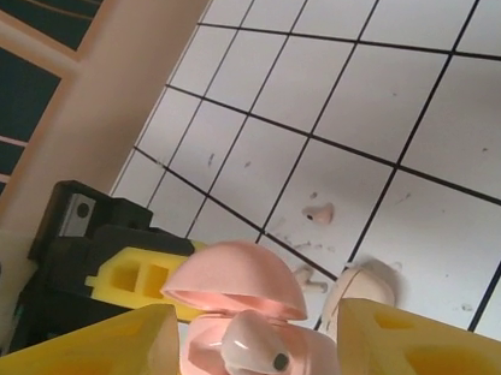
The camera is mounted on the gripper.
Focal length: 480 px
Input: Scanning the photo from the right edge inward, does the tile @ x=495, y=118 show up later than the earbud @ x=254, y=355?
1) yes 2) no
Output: 2)
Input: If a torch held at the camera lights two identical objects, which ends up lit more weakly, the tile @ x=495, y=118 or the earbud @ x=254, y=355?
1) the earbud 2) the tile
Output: 2)
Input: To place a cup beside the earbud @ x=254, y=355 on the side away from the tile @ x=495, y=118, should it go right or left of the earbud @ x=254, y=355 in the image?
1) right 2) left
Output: 2)
